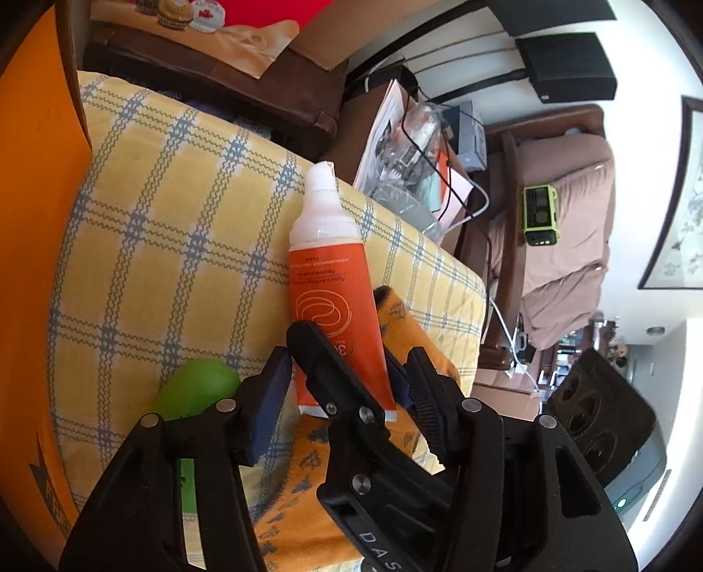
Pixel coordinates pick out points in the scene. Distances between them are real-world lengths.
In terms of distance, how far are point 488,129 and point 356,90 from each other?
451 mm

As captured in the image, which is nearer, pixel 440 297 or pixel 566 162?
pixel 440 297

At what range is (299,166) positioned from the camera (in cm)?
13.0

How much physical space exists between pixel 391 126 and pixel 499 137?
0.513m

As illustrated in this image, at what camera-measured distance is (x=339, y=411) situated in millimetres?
91

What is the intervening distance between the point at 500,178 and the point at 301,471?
76.8 centimetres

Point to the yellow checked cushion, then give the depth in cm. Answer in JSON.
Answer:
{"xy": [176, 220], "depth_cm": 9.3}

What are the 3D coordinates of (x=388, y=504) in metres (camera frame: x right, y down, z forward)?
(0.011, 0.060, 0.056)

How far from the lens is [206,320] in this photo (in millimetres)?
104

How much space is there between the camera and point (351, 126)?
38.5 cm

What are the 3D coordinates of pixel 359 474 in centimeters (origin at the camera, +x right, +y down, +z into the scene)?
(0.3, 5.7, 6.6)

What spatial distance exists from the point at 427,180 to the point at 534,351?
1011 mm

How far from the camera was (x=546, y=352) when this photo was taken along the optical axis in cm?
171.8

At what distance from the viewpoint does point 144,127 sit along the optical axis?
7.7 centimetres

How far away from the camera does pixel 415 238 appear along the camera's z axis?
0.645ft

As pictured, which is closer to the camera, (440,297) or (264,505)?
(264,505)

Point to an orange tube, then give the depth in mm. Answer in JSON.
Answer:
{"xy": [330, 286], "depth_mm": 116}

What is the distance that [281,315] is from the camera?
0.420 ft

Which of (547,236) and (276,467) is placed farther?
(547,236)
